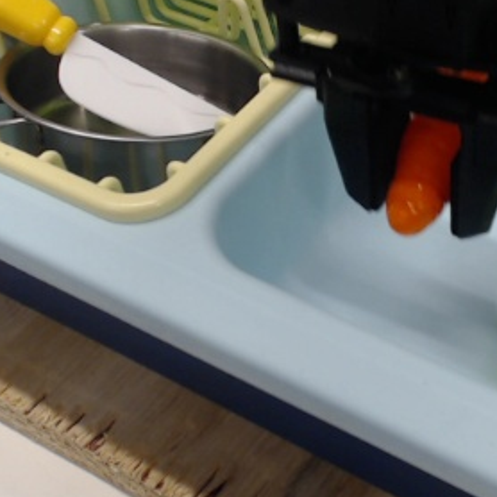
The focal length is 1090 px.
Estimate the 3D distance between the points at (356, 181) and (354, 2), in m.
0.055
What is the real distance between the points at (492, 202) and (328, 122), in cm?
5.4
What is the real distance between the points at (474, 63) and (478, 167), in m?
0.033
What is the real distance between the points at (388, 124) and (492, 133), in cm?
4.8
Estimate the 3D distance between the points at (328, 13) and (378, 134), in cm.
4.2
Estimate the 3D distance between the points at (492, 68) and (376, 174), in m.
0.064
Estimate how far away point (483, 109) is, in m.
0.304
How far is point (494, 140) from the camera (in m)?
0.300
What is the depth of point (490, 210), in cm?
32.0
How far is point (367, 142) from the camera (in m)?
0.321
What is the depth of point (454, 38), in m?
0.285
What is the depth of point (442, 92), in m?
0.309
